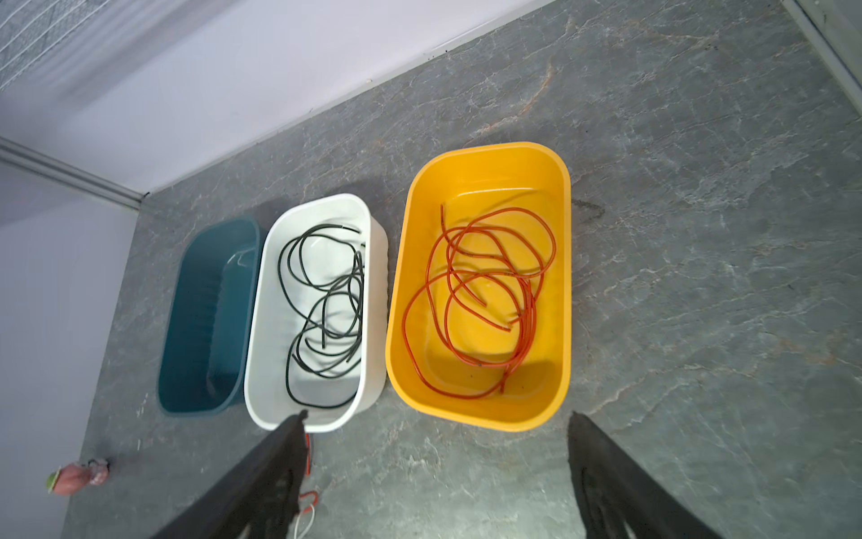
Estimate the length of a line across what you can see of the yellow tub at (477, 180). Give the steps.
Real span ≈ 24.5 cm
Edge pixels: (476, 425), (483, 147)
Apparent span = √((483 - 476)² + (425 - 147)²) = 278 px
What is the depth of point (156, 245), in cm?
62.2
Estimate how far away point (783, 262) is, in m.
0.25
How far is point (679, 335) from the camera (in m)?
0.26
